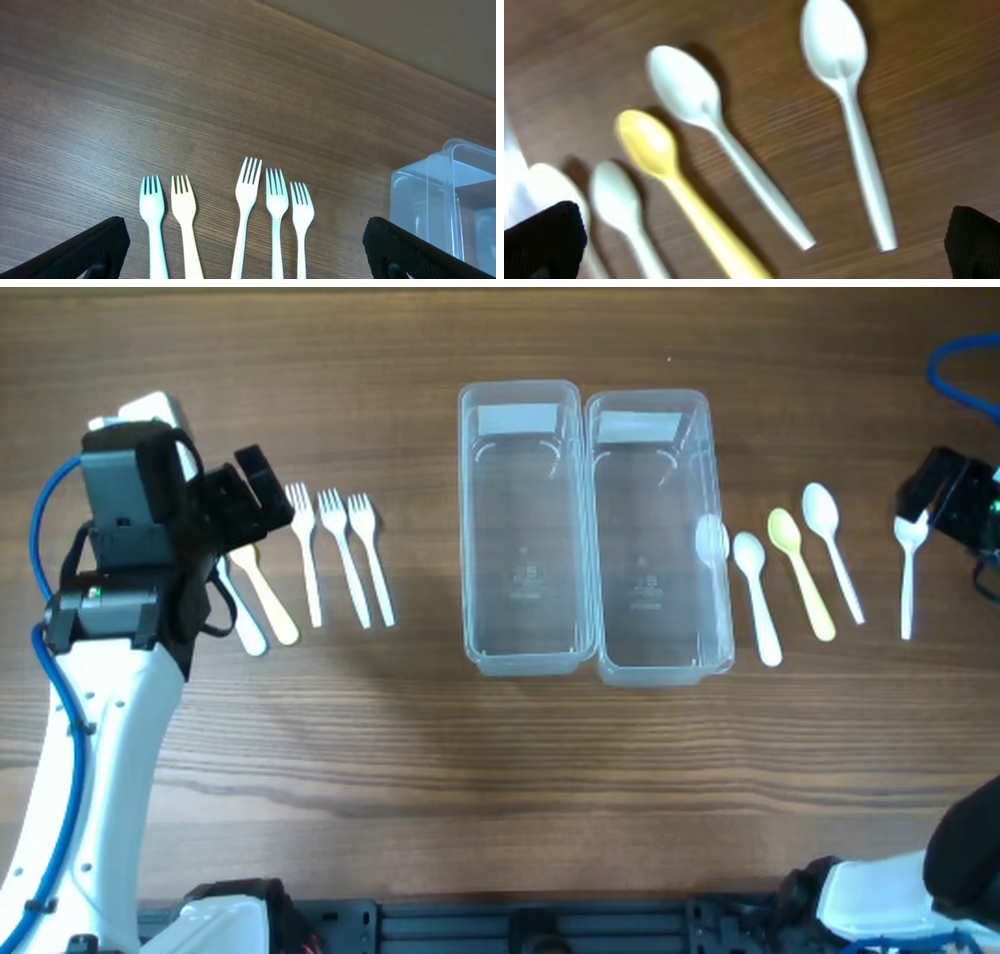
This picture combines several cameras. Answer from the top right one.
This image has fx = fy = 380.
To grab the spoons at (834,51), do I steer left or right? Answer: right
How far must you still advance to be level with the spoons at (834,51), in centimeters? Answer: 15.8
